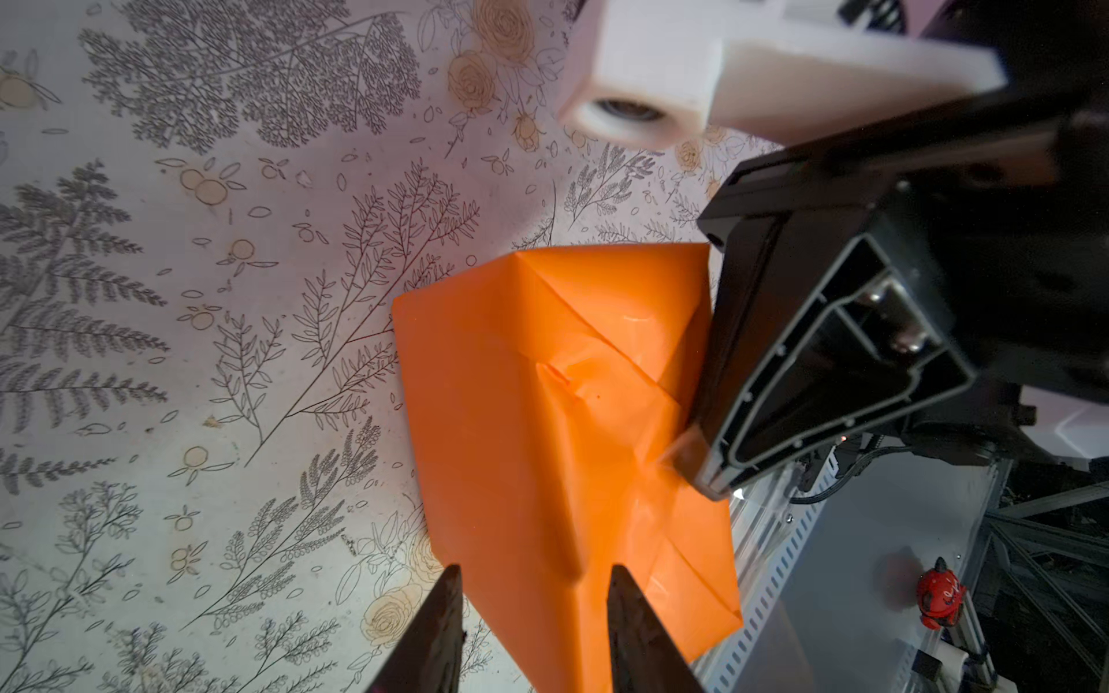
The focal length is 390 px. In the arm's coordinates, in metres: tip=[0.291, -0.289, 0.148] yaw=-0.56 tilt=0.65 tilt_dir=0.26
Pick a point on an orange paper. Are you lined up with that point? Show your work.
Orange paper: at (552, 347)
Going straight down, the gripper lands at: (451, 494)
Gap right in the picture ≈ 0.007 m
Gap up in the picture ≈ 0.054 m
Picture right, in the arm's axes = (cos(yaw), sin(yaw)) = (cos(-0.56), sin(-0.56)) = (0.847, -0.531)
Picture up, in the arm's axes = (-sin(yaw), cos(yaw)) = (0.531, 0.847)
Move = gap right * picture right + gap up * picture up = 0.007 * (0.847, -0.531) + 0.054 * (0.531, 0.847) = (0.035, 0.042) m
New position = tip + move = (0.291, -0.289) + (0.035, 0.042) = (0.326, -0.247) m
Distance to move = sqrt(0.035^2 + 0.042^2) = 0.055 m
Lined up (within 0.02 m)? 0.055 >= 0.02, so no
